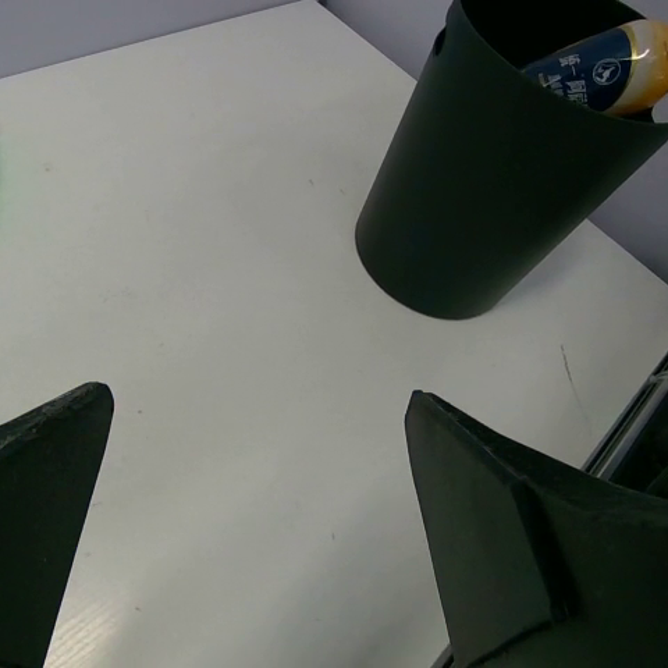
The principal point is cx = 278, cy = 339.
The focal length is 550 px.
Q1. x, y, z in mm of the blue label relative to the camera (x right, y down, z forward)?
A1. (230, -197, 400)

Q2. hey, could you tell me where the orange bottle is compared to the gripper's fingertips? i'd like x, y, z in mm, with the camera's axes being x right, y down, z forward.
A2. (254, -212, 243)

